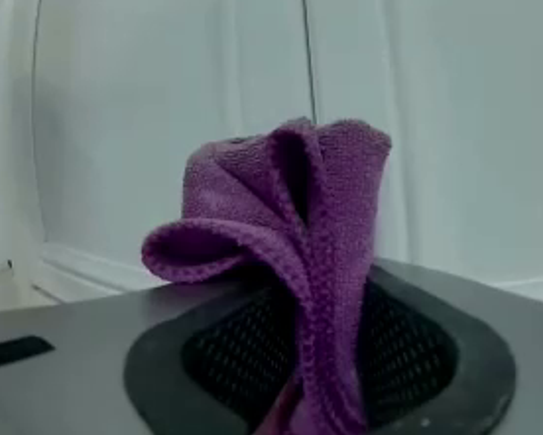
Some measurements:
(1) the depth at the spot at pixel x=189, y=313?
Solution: 8.2 cm
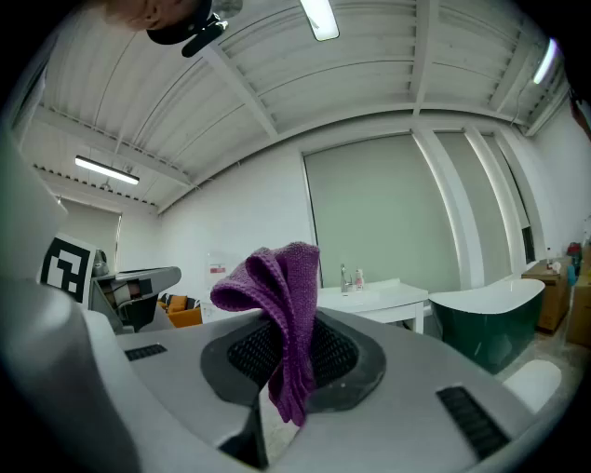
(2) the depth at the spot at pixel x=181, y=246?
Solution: 230.3 cm
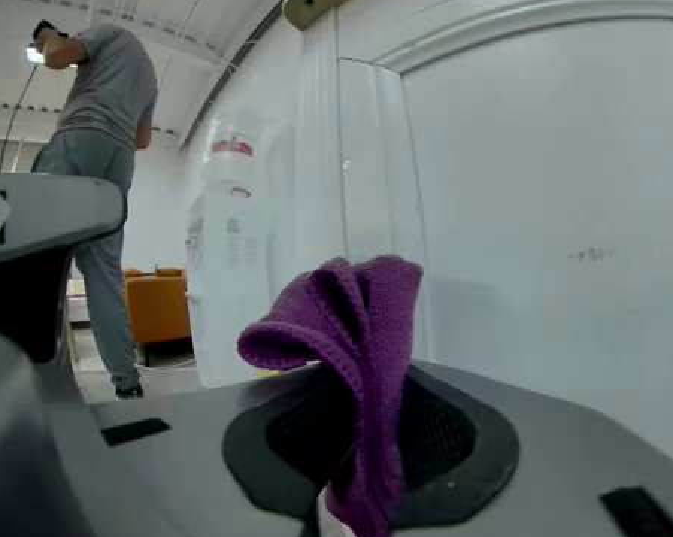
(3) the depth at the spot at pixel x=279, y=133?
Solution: 110.4 cm
